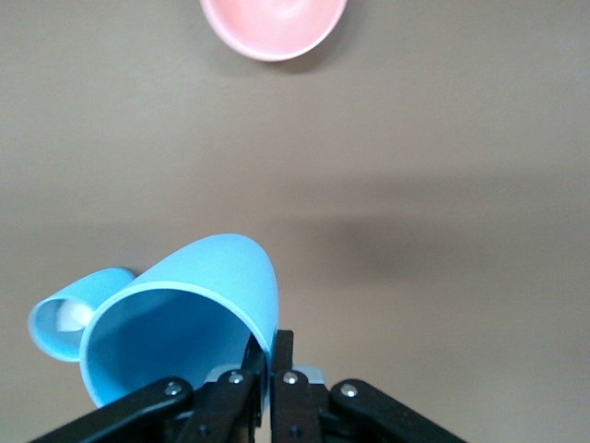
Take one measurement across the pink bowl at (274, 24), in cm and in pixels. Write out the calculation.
Actual span: about 10.8 cm
Edges: (214, 30), (331, 30)
Apparent span = 331 - 214 = 117 px
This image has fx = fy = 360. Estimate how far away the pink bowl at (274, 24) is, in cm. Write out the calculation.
Depth = focal length * actual span / apparent span = 360 * 10.8 / 117 = 33.2 cm
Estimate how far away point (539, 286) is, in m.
0.452
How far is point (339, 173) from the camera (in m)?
0.419
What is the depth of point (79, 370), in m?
0.512
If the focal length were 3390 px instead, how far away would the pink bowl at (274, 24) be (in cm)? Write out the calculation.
Depth = focal length * actual span / apparent span = 3390 * 10.8 / 117 = 312.9 cm
